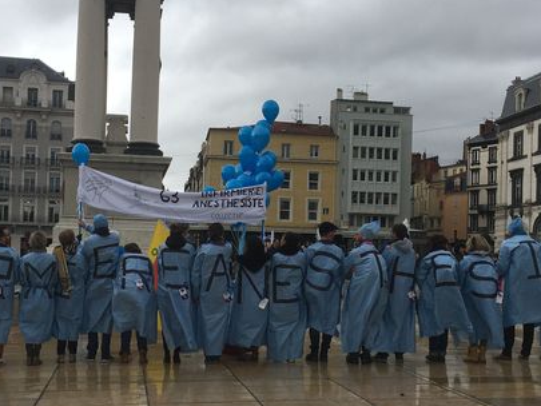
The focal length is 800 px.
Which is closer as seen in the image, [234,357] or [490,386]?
[490,386]

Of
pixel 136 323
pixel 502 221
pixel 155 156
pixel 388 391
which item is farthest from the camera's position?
pixel 502 221

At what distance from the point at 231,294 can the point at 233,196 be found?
76.9 inches

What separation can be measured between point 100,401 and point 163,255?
308 centimetres

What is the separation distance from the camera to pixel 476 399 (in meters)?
8.13

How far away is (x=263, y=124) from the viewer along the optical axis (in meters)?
16.4

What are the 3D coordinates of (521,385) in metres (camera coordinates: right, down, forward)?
(2.80, 2.04, 9.07)

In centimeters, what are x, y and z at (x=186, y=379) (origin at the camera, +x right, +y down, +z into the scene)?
(-97, 204, 920)

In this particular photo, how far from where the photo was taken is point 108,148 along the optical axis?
2637 cm

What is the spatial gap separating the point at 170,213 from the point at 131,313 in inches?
82.4

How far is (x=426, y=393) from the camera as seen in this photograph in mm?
8514

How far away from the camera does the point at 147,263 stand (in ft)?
34.8

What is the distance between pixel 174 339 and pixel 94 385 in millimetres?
1877

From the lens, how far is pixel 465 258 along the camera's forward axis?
11392 mm

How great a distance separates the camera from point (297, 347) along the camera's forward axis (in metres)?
10.7

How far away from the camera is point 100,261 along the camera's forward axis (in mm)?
10640

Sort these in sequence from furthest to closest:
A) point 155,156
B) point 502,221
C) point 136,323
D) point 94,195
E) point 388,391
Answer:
point 502,221 > point 155,156 > point 94,195 > point 136,323 > point 388,391

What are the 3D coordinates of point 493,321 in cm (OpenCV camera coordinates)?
(300, 159, 1093)

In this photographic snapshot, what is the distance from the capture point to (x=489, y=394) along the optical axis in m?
8.44

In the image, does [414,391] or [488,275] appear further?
[488,275]

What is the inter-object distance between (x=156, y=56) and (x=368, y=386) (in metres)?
16.5

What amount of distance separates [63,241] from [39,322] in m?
1.10

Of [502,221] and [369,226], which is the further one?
[502,221]
